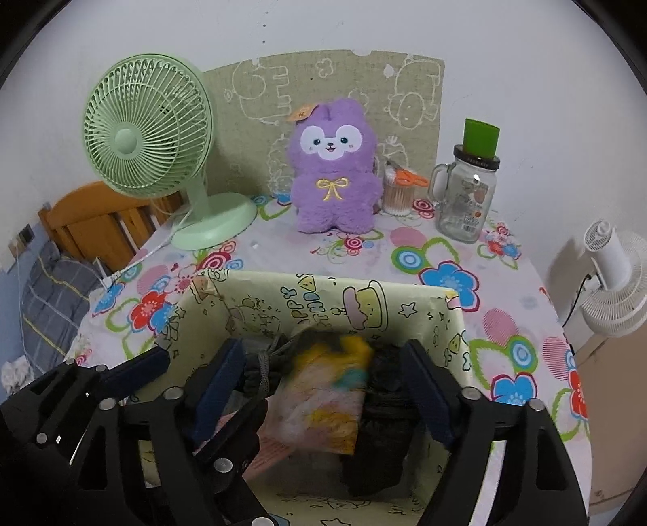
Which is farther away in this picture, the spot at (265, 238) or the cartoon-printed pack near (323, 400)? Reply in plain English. The spot at (265, 238) is deeper.
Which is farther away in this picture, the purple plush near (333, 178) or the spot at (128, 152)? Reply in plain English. The purple plush near (333, 178) is deeper.
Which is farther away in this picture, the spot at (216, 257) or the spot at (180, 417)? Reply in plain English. The spot at (216, 257) is deeper.
